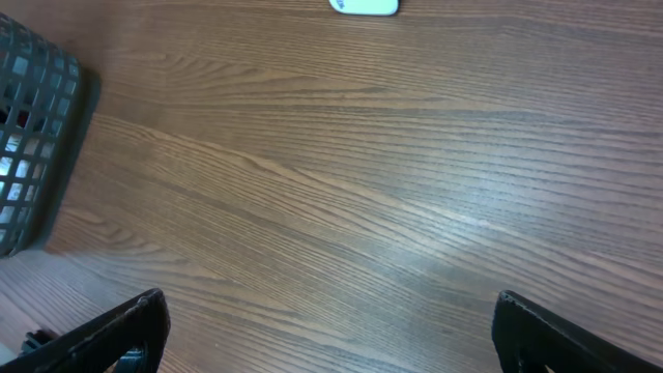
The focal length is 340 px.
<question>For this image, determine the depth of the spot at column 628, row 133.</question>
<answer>~306 mm</answer>
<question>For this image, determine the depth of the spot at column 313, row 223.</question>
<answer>~403 mm</answer>
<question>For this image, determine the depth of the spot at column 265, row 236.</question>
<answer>~423 mm</answer>
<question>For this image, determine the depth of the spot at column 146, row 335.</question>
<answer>~84 mm</answer>
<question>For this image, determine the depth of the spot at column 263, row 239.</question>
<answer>~423 mm</answer>
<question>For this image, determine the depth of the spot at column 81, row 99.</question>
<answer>~560 mm</answer>
